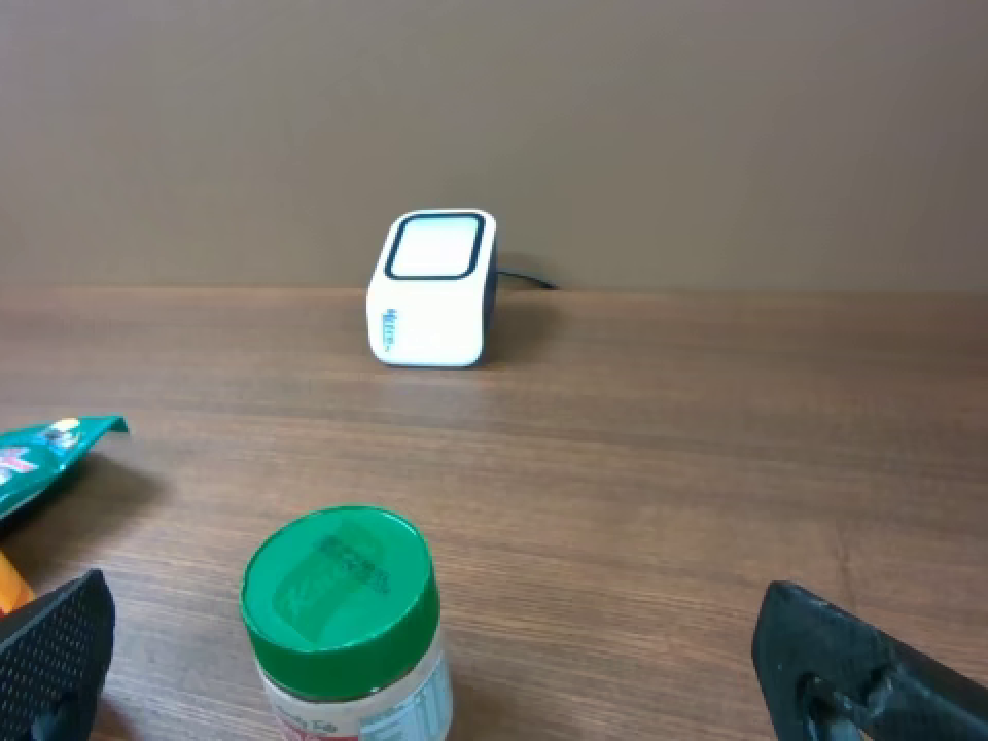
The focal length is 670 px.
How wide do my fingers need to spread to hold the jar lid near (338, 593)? ~6.0cm
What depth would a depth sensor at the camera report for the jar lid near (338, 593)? ~21.6cm
